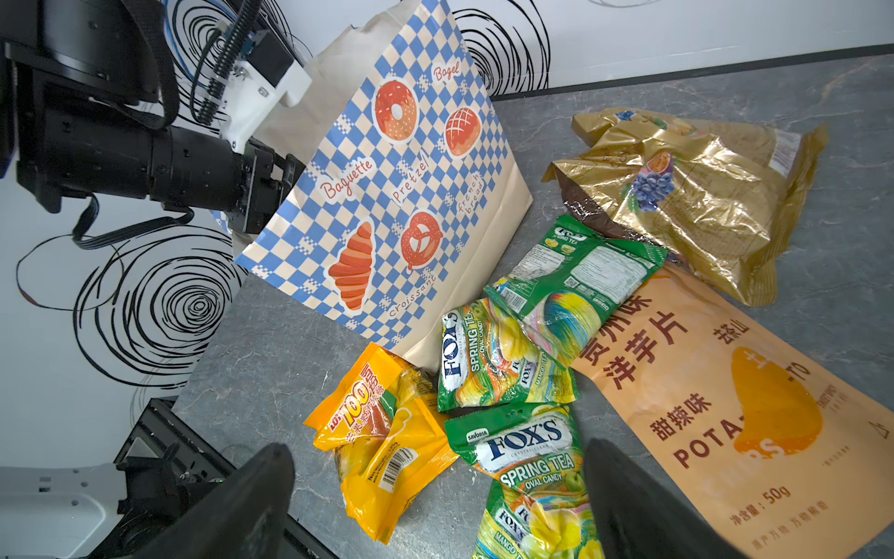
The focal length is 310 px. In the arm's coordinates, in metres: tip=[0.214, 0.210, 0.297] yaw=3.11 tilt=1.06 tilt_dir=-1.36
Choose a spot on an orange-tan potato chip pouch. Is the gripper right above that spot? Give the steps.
Orange-tan potato chip pouch: at (726, 386)
Going straight down, the gripper lands at: (539, 470)
Gap right in the image ≈ 0.160 m
Gap up in the image ≈ 0.055 m
Image right, in the arm's axes = (cos(yaw), sin(yaw)) = (cos(3.11), sin(3.11)) = (-1.000, 0.032)
Image up, in the arm's axes = (-sin(yaw), cos(yaw)) = (-0.032, -1.000)
Move = gap right × image right + gap up × image up = 0.160 × (-1.000, 0.032) + 0.055 × (-0.032, -1.000) = (-0.162, -0.050) m
New position = tip + move = (0.214, 0.210) + (-0.162, -0.050) = (0.052, 0.160) m
Distance to move = √((-0.162)² + (-0.050)²) = 0.170 m
Lined up (within 0.02 m)? 0.170 ≥ 0.02, so no
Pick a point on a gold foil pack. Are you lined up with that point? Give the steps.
Gold foil pack: at (693, 203)
Going straight down, the gripper lands at: (539, 470)
Gap right in the image ≈ 0.195 m
Gap up in the image ≈ 0.222 m
Image right, in the arm's axes = (cos(yaw), sin(yaw)) = (cos(3.11), sin(3.11)) = (-1.000, 0.032)
Image up, in the arm's axes = (-sin(yaw), cos(yaw)) = (-0.032, -1.000)
Move = gap right × image right + gap up × image up = 0.195 × (-1.000, 0.032) + 0.222 × (-0.032, -1.000) = (-0.202, -0.216) m
New position = tip + move = (0.214, 0.210) + (-0.202, -0.216) = (0.012, -0.006) m
Distance to move = √((-0.202)² + (-0.216)²) = 0.296 m
Lined up (within 0.02 m)? 0.296 ≥ 0.02, so no
